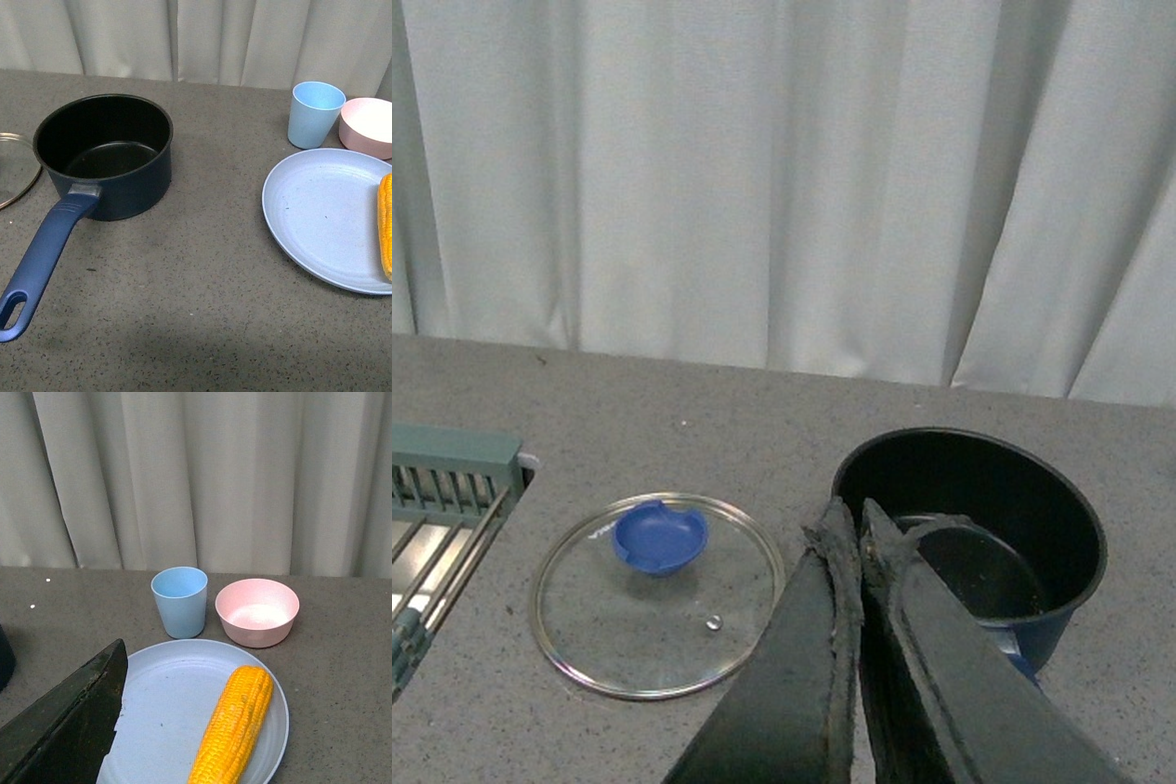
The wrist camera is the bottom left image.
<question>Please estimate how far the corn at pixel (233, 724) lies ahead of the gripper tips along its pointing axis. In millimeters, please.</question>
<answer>Roughly 154 mm.</answer>
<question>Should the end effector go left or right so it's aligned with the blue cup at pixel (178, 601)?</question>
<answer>Left.</answer>
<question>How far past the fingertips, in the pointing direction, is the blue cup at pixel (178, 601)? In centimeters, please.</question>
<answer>Roughly 32 cm.</answer>
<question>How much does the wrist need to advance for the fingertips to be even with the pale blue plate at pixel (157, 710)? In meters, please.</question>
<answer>Roughly 0.21 m.</answer>
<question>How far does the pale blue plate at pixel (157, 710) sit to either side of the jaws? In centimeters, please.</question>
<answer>10 cm left.</answer>
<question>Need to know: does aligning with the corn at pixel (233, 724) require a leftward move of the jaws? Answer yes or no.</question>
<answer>Yes.</answer>
